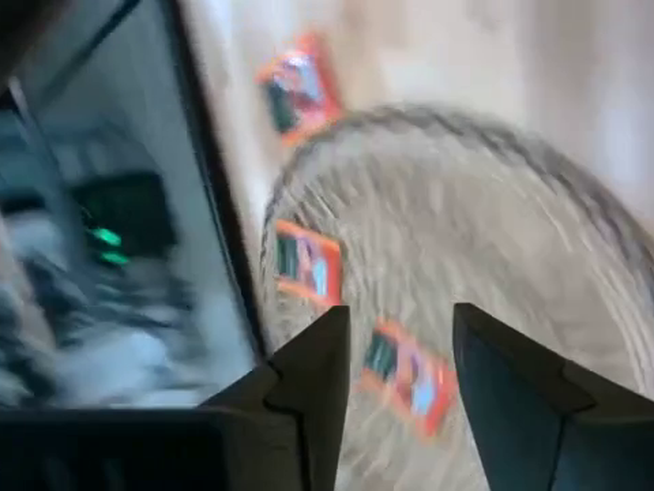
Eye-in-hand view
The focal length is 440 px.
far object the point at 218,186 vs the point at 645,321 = the point at 218,186
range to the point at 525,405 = 0.07 meters
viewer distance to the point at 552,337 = 0.24 meters
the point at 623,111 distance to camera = 0.18 meters
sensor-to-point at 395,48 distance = 0.26 meters
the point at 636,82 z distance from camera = 0.18 meters
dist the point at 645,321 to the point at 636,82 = 0.11 meters
